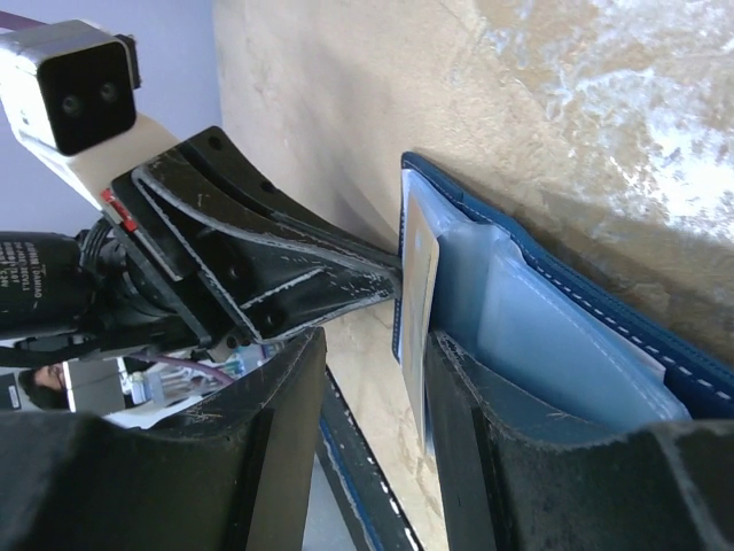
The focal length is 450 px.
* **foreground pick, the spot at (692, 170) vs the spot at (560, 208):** the spot at (692, 170)
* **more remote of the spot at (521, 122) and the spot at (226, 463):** the spot at (521, 122)
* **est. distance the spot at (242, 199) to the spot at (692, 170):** 168 millimetres
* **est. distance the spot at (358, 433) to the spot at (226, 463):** 270 millimetres
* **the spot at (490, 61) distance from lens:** 135 millimetres
